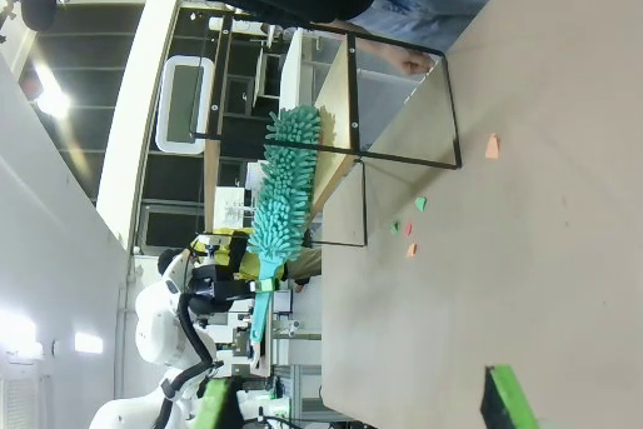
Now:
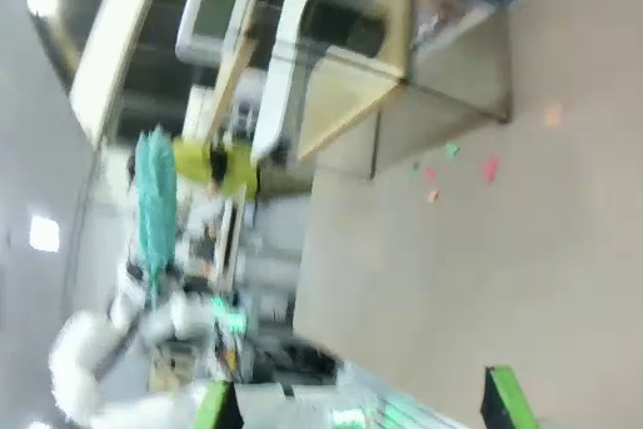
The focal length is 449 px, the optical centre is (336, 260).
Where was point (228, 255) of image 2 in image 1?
[264, 341]
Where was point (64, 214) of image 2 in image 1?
[105, 322]
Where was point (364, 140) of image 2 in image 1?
[356, 213]
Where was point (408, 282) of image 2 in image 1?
[406, 336]
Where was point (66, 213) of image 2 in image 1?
[108, 320]
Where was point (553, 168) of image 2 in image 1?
[501, 198]
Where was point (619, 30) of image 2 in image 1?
[532, 49]
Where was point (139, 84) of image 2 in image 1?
[161, 190]
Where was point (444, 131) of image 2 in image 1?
[414, 188]
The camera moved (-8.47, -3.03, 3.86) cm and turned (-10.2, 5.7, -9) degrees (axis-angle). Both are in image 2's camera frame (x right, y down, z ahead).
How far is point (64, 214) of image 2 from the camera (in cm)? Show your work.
Match in image 1: (105, 322)
Lens distortion: too large to triangulate
Depth by eye: about 424.5 cm
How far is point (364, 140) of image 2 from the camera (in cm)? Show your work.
Match in image 1: (356, 213)
Lens distortion: small
Without the rotation = (356, 213) rotated by (10.2, -5.7, 9) degrees = (325, 130)
Disparity in x = 325 - 364 = -39 px
Pixels from centre = 325 - 336 = -11 px
Depth = (focal length * move right - pixels from centre * move ahead) / disparity = (449 * (-8.47) - (-11) * 3.86) / (-39) = (-3803.03 - (-42.46)) / (-39) = -3760.57 / (-39) = 96.4 cm
